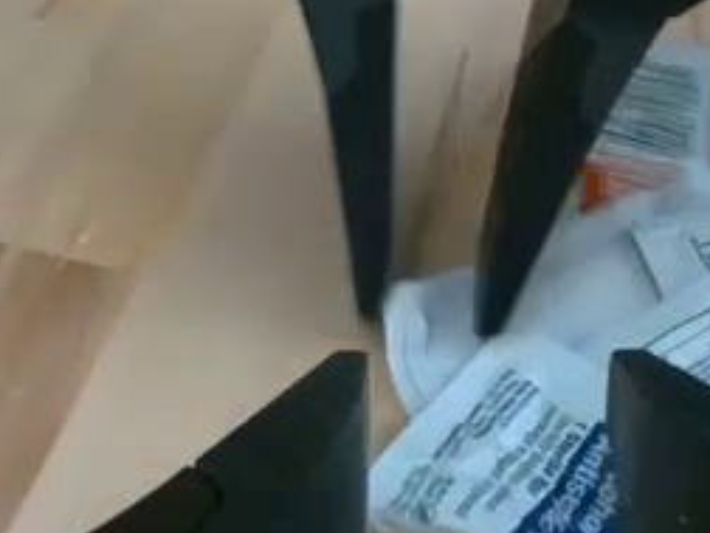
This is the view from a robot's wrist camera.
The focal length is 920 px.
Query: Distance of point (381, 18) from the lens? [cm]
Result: 13.9 cm.
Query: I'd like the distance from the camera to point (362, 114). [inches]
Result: 5.7 in.
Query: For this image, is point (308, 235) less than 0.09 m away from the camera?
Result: No.
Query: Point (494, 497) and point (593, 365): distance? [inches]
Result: 1.2 in.
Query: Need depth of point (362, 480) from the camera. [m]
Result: 0.095 m.
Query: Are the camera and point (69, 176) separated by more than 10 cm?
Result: Yes.
